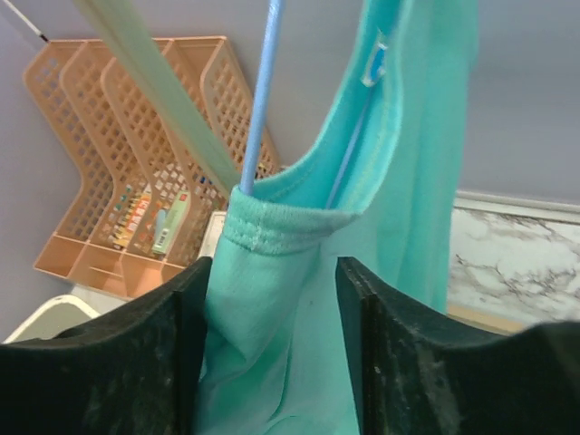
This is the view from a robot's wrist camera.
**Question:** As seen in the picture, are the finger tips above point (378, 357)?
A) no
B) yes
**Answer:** B)

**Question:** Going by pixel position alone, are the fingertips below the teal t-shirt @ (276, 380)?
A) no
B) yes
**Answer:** A)

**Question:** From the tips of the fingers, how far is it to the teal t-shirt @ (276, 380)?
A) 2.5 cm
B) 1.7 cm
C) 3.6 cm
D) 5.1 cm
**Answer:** D)

